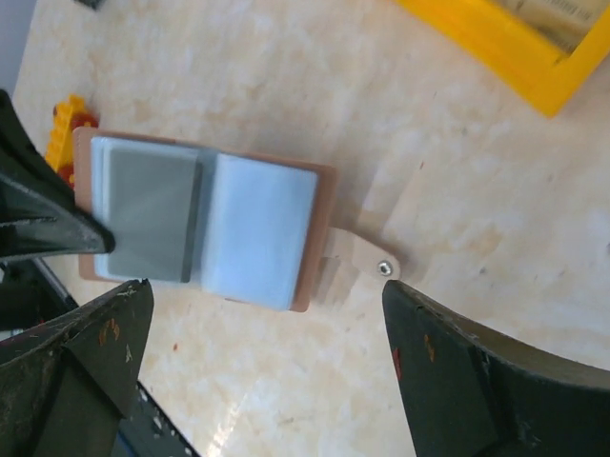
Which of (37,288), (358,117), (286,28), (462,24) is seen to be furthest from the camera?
(37,288)

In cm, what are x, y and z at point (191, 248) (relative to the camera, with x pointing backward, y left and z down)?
(-25.9, 7.3, 1.2)

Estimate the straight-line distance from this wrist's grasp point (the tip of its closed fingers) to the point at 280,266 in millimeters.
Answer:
110

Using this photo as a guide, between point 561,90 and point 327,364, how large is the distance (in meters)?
0.213

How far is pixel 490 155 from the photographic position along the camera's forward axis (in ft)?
0.806

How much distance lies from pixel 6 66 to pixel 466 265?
72.5 centimetres

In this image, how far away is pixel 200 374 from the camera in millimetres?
360

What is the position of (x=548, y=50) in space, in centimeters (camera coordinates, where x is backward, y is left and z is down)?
(-19.1, -10.9, -8.0)

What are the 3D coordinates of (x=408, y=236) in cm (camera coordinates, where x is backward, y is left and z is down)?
(-26.8, -6.5, 0.5)

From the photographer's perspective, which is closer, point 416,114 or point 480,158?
point 480,158

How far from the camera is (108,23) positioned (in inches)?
18.24

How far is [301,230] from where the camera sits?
25.1cm

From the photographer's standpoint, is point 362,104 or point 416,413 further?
point 362,104

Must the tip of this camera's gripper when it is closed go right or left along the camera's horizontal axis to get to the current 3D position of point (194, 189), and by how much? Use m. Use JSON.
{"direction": "left", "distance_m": 0.051}

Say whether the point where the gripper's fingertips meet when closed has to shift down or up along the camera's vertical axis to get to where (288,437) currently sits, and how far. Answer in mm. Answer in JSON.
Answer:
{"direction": "down", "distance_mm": 136}

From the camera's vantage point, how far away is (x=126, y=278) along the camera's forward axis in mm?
263

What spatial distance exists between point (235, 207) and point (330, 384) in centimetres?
14.4

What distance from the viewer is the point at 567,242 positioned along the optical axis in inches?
8.83

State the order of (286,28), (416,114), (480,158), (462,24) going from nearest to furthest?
(462,24) → (480,158) → (416,114) → (286,28)

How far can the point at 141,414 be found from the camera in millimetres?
399

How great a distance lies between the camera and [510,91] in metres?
0.242

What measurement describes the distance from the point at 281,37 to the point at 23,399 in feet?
1.048

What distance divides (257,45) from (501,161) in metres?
0.214

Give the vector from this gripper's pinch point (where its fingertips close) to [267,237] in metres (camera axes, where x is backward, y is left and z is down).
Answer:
(-0.104, 0.008, -0.016)

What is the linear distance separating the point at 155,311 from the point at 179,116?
7.56 inches

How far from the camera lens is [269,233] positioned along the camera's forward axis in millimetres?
251

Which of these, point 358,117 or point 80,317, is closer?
point 80,317
